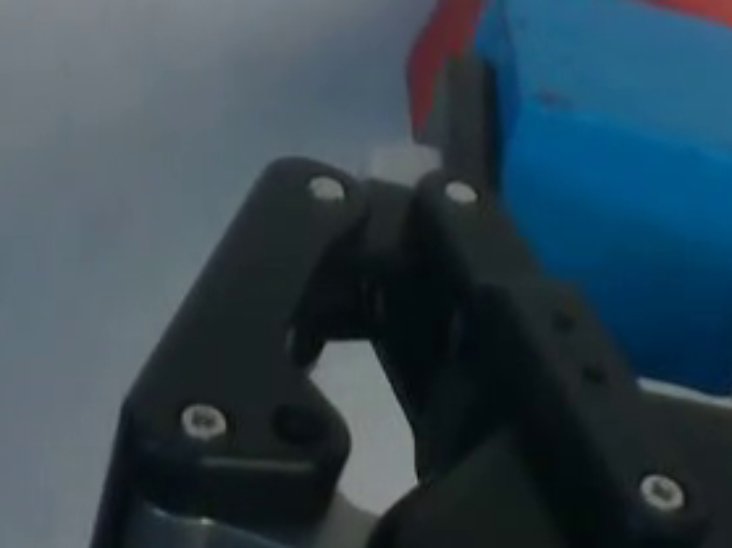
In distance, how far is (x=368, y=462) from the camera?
0.393 m

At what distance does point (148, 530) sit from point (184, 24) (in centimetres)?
19.7

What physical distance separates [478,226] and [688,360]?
58 millimetres

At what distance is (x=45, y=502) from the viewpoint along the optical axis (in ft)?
1.300

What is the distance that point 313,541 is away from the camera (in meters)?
0.153

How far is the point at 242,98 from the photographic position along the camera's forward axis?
0.342 meters

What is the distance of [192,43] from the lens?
0.335 m

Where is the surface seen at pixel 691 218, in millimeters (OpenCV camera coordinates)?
(44, -7, 215)

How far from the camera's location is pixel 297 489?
15.2 centimetres

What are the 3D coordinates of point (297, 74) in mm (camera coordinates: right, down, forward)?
(-14, -42, 339)

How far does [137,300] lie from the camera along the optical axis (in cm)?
36.7

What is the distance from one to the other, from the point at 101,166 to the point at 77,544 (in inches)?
4.22

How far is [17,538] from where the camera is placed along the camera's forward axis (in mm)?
402

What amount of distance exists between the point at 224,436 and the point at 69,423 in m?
0.240

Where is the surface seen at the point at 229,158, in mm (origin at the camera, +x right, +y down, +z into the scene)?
(-29, -25, 349)

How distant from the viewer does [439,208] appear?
187 millimetres
